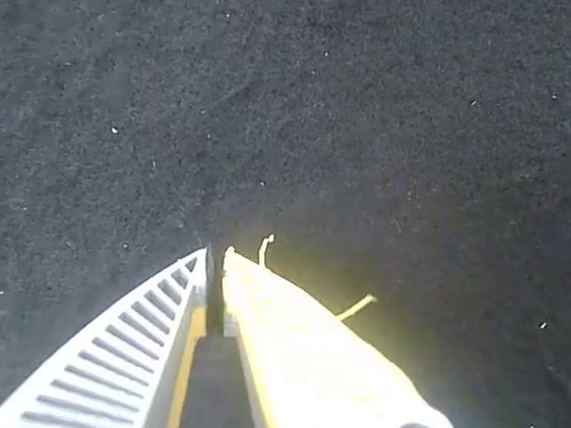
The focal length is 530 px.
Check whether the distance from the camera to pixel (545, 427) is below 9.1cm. No
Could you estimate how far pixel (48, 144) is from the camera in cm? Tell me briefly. Roughly 15.5cm from the viewpoint.
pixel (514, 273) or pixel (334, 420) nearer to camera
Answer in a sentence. It looks like pixel (334, 420) is nearer.
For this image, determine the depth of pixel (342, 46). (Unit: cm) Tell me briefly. Maybe 16.8cm.
